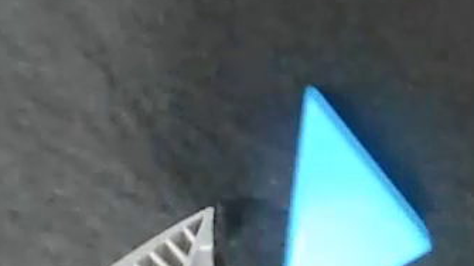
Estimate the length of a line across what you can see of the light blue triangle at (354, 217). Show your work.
Real size ~ 2.4 cm
Edges: (289, 210), (424, 226)
Size in the image = sqrt((424 - 289)**2 + (226 - 210)**2) = 136 px
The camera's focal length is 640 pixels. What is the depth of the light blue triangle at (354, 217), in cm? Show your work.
Depth = focal length * real size / size in the image = 640 * 2.4 / 136 = 11.3 cm
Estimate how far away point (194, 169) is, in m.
0.115
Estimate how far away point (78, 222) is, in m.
0.121
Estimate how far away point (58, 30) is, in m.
0.107
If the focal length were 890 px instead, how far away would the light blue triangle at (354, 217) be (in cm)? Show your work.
Depth = focal length * real size / size in the image = 890 * 2.4 / 136 = 15.7 cm
